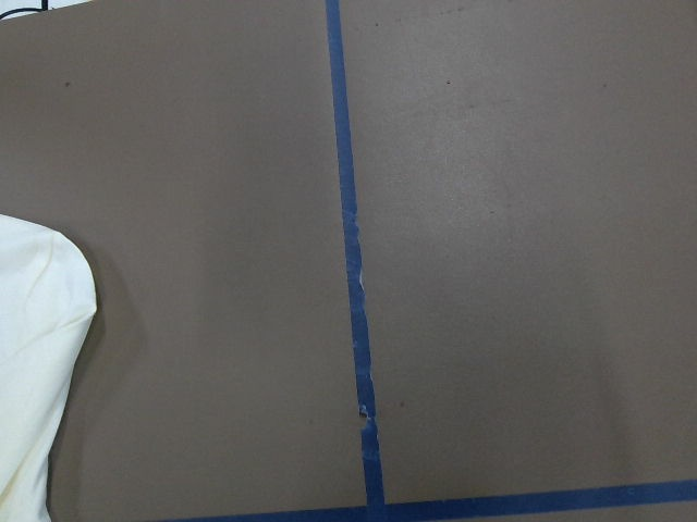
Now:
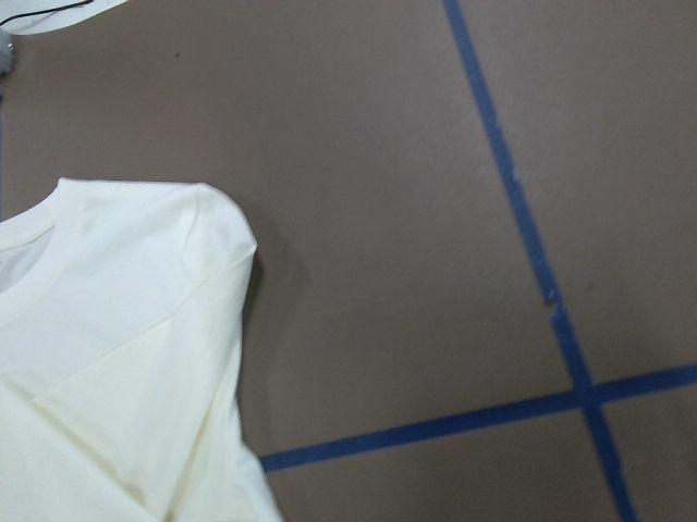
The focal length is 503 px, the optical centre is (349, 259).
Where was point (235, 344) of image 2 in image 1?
[57, 407]
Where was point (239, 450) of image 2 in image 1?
[39, 519]
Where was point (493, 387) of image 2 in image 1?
[295, 492]
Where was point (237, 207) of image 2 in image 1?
[87, 263]
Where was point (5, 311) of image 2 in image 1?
out of view
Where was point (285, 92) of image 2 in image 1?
[162, 150]
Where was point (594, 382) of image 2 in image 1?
[387, 502]
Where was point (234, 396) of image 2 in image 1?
[45, 461]
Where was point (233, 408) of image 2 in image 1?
[41, 474]
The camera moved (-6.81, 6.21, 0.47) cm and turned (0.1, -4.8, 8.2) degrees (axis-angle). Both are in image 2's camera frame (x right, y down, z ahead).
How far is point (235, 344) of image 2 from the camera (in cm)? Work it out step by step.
Same point in image 1: (57, 407)
Lens distortion: small
Without the rotation = (57, 407) rotated by (-0.1, 4.8, -8.2) degrees = (133, 437)
Shift in x = 133 - 235 = -102 px
Pixels from centre = 133 - 349 = -216 px
Depth = (focal length * move right - pixels from centre * move ahead) / shift = (503 * (-6.81) - (-216) * 0.47) / (-102) = (-3425.43 - (-101.52)) / (-102) = -3323.91 / (-102) = 32.6 cm
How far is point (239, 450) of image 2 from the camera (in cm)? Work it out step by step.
Same point in image 1: (39, 519)
Lens distortion: small
Without the rotation = (39, 519) rotated by (-0.1, 4.8, -8.2) degrees = (132, 546)
Shift in x = 132 - 239 = -107 px
Pixels from centre = 132 - 349 = -217 px
Depth = (focal length * move right - pixels from centre * move ahead) / shift = (503 * (-6.81) - (-217) * 0.47) / (-107) = (-3425.43 - (-101.99)) / (-107) = -3323.44 / (-107) = 31.1 cm
